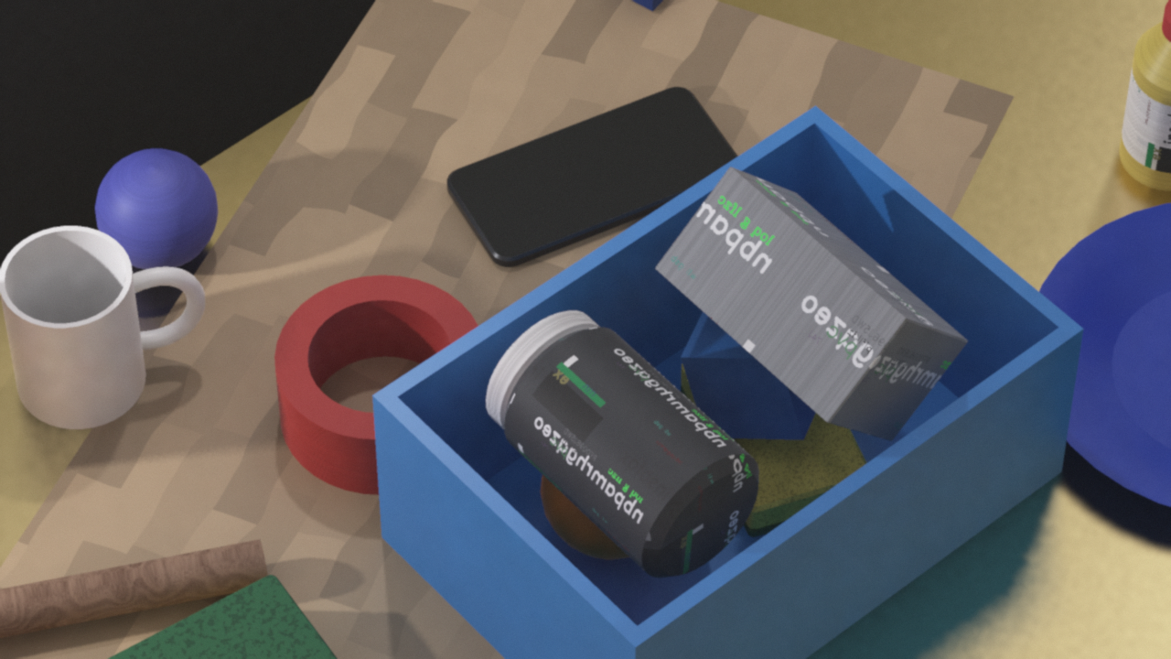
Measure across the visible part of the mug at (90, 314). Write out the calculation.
Actual size ≈ 10.6 cm
Edges: (42, 420), (122, 247)
Size in pixels = √((122 - 42)² + (420 - 247)²) = 191 px
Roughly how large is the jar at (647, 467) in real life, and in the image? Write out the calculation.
Actual size ≈ 14.5 cm
Edges: (513, 343), (729, 542)
Size in pixels = √((729 - 513)² + (542 - 343)²) = 294 px
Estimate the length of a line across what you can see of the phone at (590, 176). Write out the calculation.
Actual size ≈ 15.5 cm
Edges: (469, 224), (716, 127)
Size in pixels = √((716 - 469)² + (224 - 127)²) = 265 px
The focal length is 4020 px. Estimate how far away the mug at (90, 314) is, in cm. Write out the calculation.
Distance from the camera = focal length · actual size / size in pixels = 4020 · 10.6 / 191 = 223.1 cm
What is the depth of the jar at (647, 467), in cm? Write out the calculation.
Distance from the camera = focal length · actual size / size in pixels = 4020 · 14.5 / 294 = 198.3 cm
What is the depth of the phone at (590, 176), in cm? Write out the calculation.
Distance from the camera = focal length · actual size / size in pixels = 4020 · 15.5 / 265 = 235.1 cm
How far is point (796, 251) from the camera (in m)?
1.997
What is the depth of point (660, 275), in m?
2.106
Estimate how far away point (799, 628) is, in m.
2.020
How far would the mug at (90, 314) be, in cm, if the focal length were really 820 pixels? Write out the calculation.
Distance from the camera = focal length · actual size / size in pixels = 820 · 10.6 / 191 = 45.5 cm
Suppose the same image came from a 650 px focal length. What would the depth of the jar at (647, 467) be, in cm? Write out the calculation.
Distance from the camera = focal length · actual size / size in pixels = 650 · 14.5 / 294 = 32.1 cm
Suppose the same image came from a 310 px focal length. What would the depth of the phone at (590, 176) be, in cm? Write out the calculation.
Distance from the camera = focal length · actual size / size in pixels = 310 · 15.5 / 265 = 18.1 cm
